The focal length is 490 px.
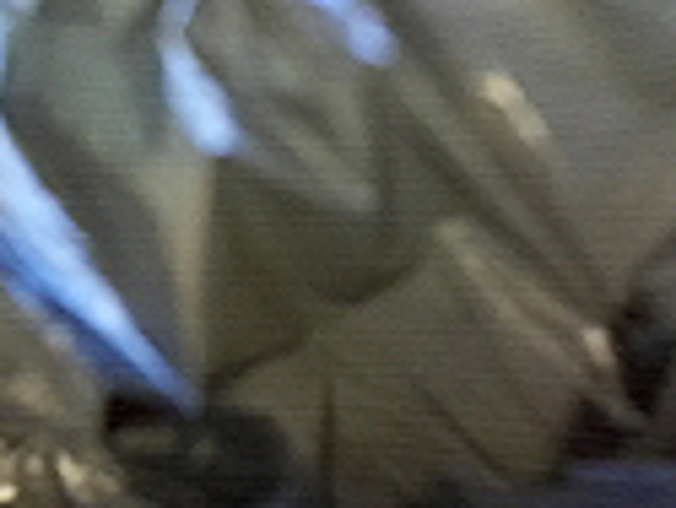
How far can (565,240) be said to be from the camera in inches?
5.27

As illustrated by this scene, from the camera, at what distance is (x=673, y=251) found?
0.14 metres

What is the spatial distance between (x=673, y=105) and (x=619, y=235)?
2.01 inches

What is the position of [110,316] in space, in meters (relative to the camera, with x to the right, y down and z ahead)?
(-0.054, 0.015, 0.113)

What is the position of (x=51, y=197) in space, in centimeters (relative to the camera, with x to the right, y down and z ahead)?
(-6.8, -1.4, 11.1)

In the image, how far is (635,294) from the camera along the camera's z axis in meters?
0.13

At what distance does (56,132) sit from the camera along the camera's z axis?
0.12 meters

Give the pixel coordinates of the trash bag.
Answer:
(381, 310)

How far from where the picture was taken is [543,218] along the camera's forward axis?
141mm

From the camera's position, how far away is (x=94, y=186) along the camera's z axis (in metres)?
0.12

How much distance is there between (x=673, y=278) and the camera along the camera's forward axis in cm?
13.1

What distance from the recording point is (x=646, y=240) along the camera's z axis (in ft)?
0.45
